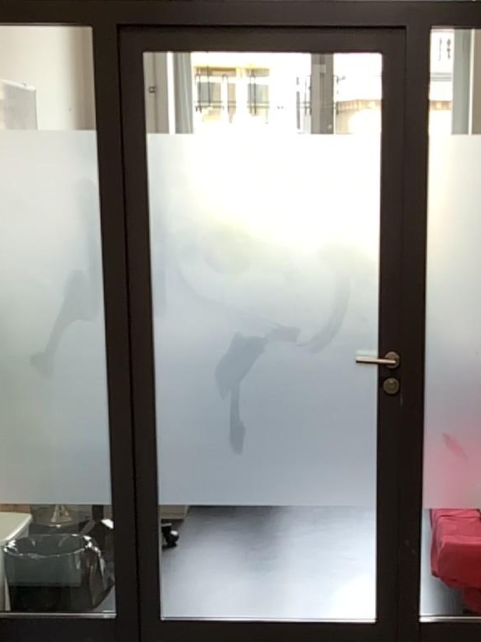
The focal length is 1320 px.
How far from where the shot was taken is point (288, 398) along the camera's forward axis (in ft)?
14.6

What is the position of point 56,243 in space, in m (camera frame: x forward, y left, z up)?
(4.46, 0.60, 0.25)

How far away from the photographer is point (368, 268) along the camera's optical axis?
4375 mm

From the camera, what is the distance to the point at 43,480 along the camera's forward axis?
4.56m

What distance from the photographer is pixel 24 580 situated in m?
4.74

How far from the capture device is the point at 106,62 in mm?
4367

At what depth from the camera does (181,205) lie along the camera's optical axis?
441cm

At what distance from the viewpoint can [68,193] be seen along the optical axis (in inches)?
175

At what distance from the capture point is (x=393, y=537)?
14.5ft

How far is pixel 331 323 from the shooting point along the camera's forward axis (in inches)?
174
